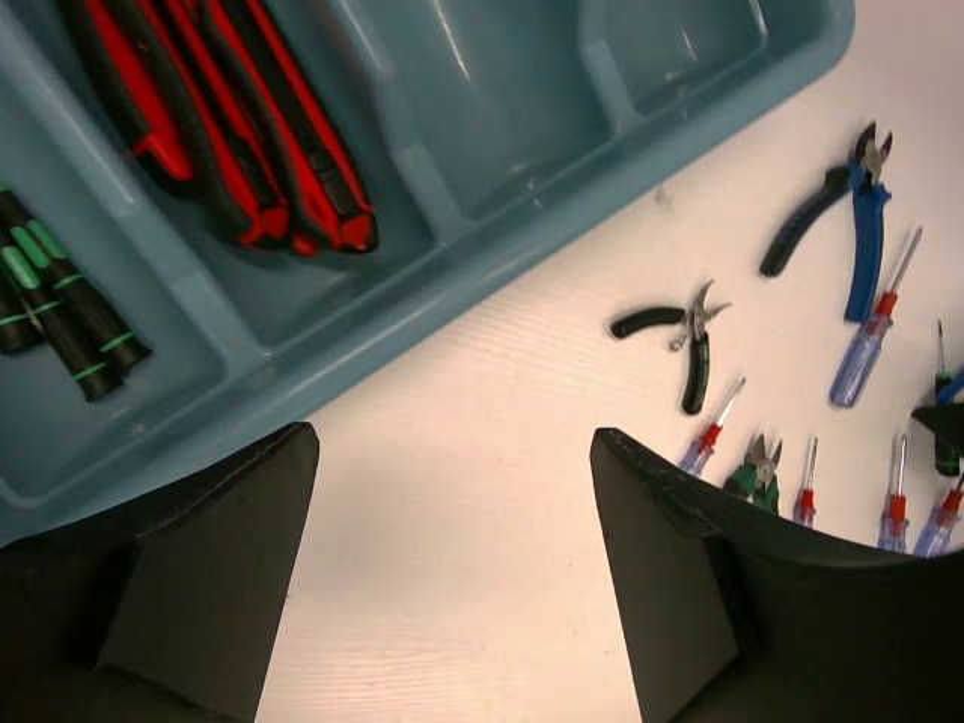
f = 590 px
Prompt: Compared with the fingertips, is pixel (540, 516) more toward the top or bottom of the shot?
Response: bottom

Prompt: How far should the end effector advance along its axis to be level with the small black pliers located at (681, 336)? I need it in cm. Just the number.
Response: 20.5

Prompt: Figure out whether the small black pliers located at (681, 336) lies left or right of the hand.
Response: right

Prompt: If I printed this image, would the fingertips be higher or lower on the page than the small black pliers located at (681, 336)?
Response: lower

